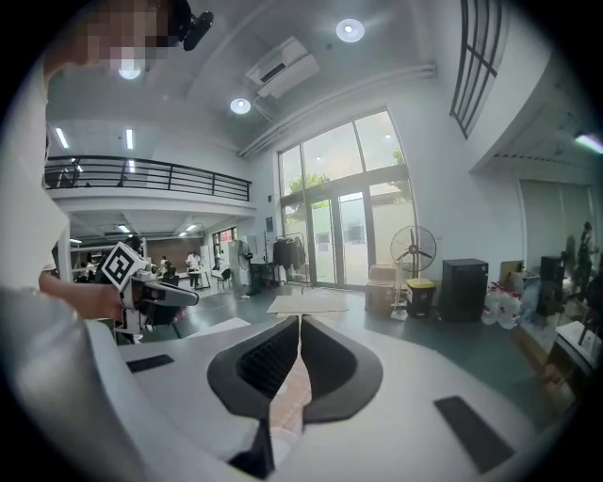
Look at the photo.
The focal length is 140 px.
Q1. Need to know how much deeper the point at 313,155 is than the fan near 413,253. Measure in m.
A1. Roughly 1.53 m.

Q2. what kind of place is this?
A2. a big indoor workspace with a high ceiling

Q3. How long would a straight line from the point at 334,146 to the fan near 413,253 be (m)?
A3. Roughly 3.17 m.

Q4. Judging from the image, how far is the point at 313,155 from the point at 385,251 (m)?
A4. Roughly 3.14 m.

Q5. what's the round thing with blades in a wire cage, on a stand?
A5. a standing fan

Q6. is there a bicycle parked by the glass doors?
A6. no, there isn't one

